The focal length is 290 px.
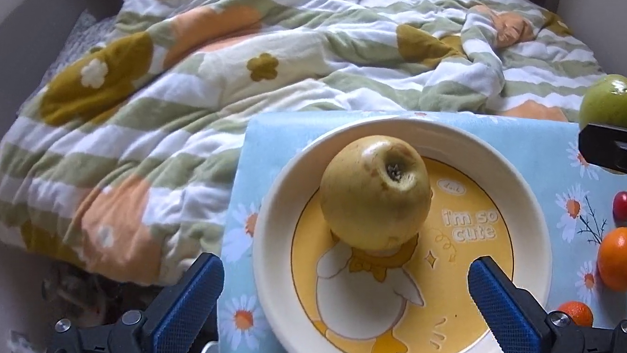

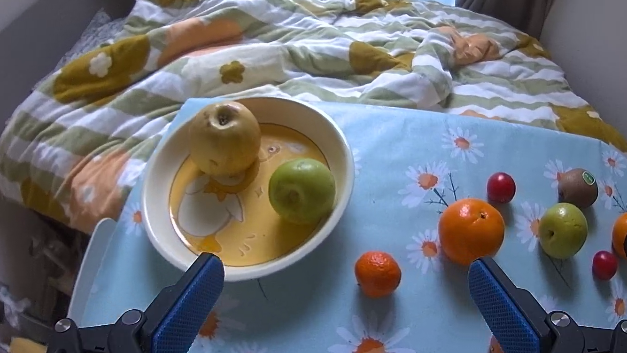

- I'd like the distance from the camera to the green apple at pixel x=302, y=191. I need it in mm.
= 208
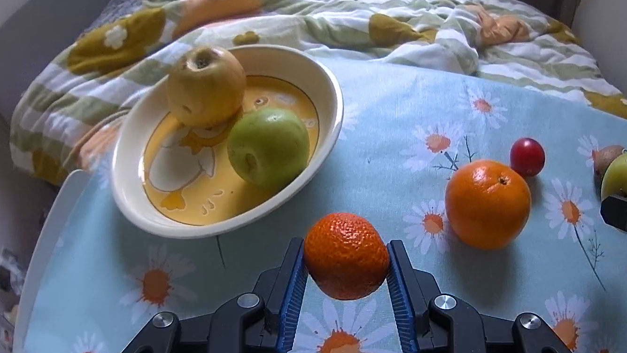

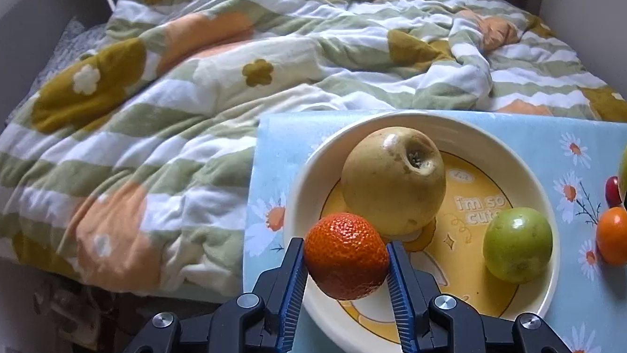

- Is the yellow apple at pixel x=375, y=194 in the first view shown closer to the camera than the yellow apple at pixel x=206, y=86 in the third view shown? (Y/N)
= Y
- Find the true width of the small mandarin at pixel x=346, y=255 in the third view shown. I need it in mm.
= 30
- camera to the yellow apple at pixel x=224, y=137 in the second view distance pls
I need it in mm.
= 230
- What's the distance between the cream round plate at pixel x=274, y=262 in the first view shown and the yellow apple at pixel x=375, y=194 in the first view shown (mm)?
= 78
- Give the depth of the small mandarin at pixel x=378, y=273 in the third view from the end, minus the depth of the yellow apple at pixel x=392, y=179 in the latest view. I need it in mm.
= 31
